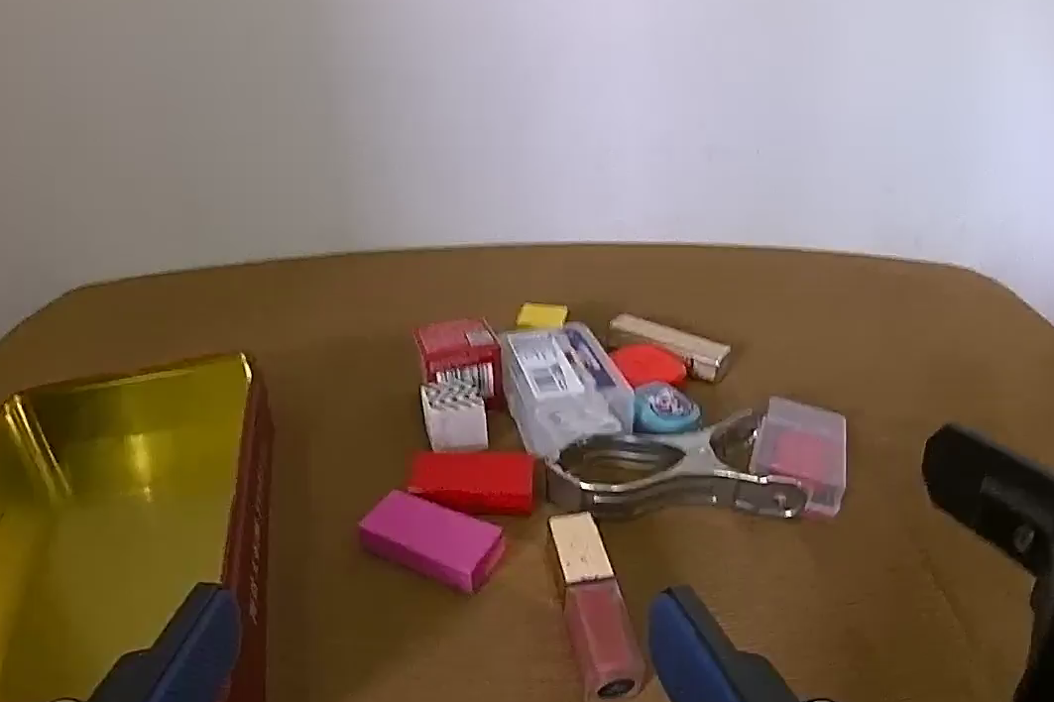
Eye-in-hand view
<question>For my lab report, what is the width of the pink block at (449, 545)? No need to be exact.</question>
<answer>4 centimeters</answer>
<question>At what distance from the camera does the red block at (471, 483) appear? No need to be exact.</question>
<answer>34 centimeters</answer>
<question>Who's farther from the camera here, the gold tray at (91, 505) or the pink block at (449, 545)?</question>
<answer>the gold tray</answer>
